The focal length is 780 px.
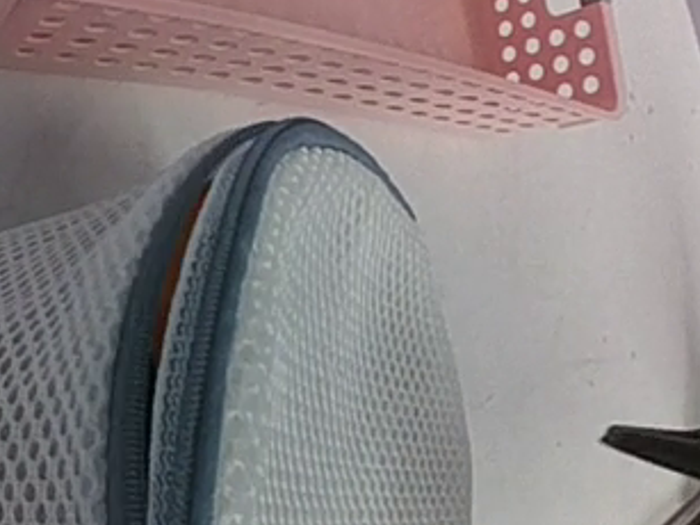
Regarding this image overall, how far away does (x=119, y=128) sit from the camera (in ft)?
0.935

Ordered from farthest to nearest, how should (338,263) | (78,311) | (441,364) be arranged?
(441,364)
(338,263)
(78,311)

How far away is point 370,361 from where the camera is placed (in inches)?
6.66

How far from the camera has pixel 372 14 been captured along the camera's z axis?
37.5 cm

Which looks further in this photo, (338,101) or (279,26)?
(338,101)

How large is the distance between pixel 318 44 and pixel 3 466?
19.0 centimetres

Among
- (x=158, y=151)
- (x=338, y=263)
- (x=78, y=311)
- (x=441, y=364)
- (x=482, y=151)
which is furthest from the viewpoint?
(x=482, y=151)

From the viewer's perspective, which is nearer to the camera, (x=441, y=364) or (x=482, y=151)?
(x=441, y=364)

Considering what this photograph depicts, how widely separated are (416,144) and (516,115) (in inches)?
2.10

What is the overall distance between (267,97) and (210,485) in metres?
0.255

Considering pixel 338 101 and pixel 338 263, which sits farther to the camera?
pixel 338 101

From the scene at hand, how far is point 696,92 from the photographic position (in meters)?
0.607

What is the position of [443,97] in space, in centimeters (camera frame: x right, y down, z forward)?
(4.1, -7.0, 32.8)

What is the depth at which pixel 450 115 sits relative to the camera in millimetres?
360

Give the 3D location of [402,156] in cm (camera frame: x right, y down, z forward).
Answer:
(2.6, -5.1, 37.5)

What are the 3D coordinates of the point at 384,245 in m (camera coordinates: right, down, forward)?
(0.008, -0.004, 0.177)

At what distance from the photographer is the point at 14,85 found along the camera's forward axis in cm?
26.1

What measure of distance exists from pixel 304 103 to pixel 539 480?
241 millimetres

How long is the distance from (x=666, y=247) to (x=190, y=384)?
511 mm

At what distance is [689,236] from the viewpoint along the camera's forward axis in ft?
1.851

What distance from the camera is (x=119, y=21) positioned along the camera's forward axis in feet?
0.726

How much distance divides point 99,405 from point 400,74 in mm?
229

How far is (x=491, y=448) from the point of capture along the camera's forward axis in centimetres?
39.5
